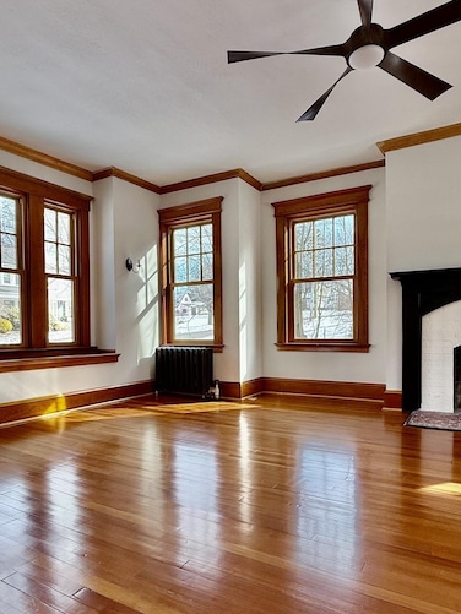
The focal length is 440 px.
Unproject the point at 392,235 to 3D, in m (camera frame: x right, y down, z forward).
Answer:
(1.74, -0.73, 4.85)

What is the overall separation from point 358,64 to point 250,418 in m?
3.13

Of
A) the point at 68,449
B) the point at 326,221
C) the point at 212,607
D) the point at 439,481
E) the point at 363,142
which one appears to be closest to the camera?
the point at 212,607

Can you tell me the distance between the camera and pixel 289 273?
5977 mm

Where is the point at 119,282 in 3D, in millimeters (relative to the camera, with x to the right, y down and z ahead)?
(-1436, -283, 5603)

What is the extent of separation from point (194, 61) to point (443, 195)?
2.81 m

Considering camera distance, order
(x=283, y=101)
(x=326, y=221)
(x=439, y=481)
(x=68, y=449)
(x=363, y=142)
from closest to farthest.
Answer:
(x=439, y=481)
(x=68, y=449)
(x=283, y=101)
(x=363, y=142)
(x=326, y=221)

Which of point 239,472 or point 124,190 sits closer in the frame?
point 239,472

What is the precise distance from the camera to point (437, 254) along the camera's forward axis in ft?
15.2

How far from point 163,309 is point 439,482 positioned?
14.6ft

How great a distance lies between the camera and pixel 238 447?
334 centimetres

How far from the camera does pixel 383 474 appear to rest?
2.72m

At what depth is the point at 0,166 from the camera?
4.64 metres

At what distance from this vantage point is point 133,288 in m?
5.83

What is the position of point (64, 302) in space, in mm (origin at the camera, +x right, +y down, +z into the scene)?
(-2071, -33, 5363)

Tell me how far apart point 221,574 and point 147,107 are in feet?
12.4

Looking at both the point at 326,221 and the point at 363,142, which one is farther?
the point at 326,221

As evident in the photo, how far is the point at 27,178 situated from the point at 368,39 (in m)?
3.77

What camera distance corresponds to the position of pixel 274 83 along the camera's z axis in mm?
3687

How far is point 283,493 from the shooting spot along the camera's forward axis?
7.90 ft

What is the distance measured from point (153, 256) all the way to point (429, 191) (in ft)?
11.5

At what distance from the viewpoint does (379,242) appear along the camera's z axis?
17.5ft
